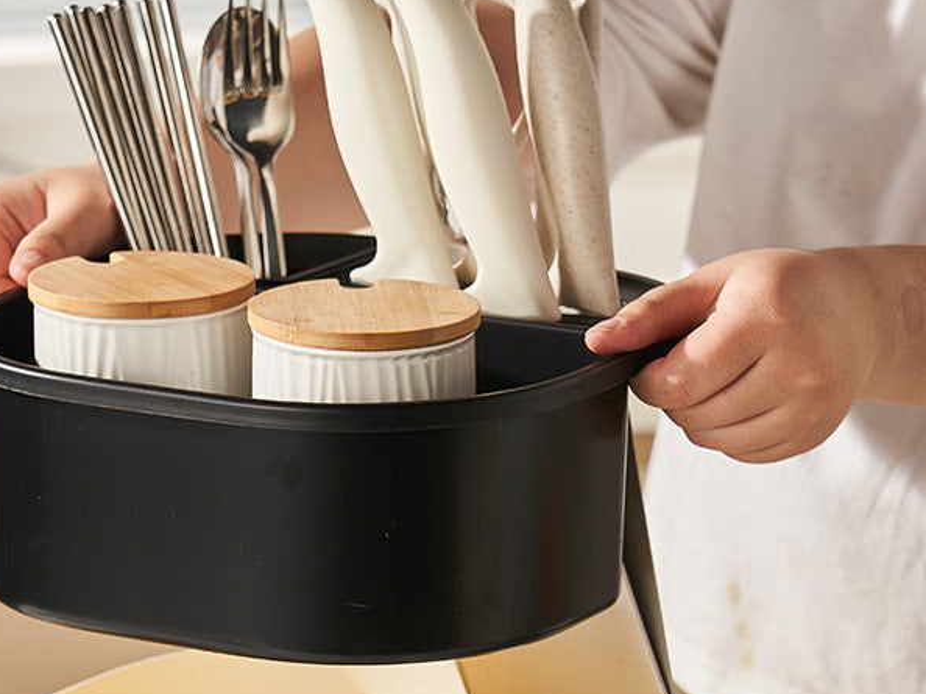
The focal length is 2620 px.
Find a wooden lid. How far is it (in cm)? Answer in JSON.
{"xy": [364, 315], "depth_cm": 92.3}
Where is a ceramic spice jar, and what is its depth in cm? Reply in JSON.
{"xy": [362, 342], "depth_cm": 90.4}
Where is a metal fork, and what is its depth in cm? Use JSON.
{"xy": [261, 108], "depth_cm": 109.0}
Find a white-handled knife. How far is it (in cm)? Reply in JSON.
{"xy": [474, 145], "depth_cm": 99.0}
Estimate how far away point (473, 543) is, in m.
0.914
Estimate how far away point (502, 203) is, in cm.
100.0
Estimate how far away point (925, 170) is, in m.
1.414
